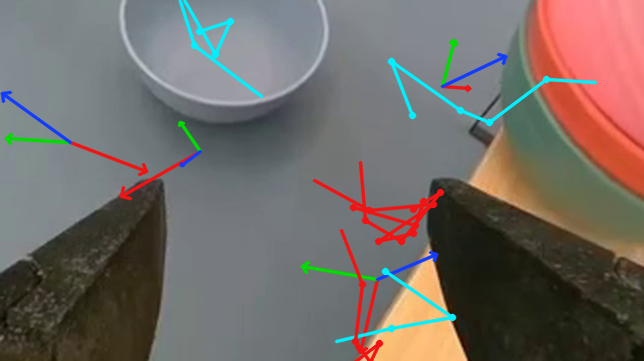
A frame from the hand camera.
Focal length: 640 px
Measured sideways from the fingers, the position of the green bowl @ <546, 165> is 13.6 cm to the right.
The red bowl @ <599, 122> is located 20.4 cm from the end effector's fingertips.
